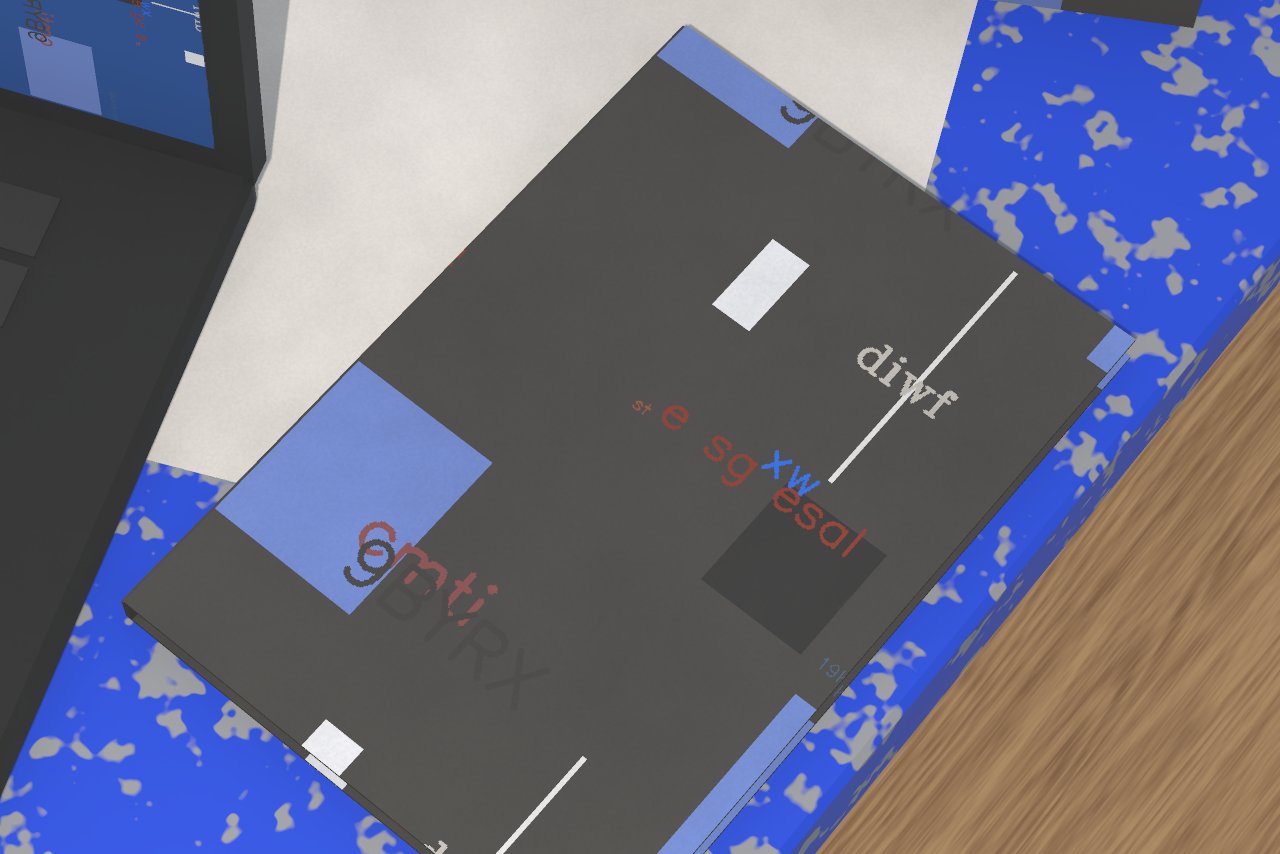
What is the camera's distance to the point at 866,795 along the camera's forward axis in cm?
146.2

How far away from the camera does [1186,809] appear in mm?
1460

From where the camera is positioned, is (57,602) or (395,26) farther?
(395,26)

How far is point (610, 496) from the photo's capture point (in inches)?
29.04

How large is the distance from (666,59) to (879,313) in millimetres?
83

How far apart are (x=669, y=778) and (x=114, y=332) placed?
16.3 cm

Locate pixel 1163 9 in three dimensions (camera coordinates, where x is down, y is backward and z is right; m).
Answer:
(-0.100, -0.798, 0.125)

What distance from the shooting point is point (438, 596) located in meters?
0.727

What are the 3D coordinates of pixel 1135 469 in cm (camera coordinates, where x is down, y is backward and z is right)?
(2.0, -153.2, 22.8)

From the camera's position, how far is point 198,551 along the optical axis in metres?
0.731

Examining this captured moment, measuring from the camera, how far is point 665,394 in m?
0.749

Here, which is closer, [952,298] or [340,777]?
[340,777]

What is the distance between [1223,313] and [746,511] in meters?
0.125

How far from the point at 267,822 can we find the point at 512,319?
0.128 meters

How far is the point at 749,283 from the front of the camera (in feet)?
2.499

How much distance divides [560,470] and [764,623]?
58 mm

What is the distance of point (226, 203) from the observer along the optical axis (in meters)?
0.767

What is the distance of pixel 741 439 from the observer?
0.744 m

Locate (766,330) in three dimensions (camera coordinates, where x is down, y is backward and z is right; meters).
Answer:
(-0.022, -0.756, 0.029)

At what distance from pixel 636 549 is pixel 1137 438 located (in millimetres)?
123

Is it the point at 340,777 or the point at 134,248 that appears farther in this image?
the point at 134,248
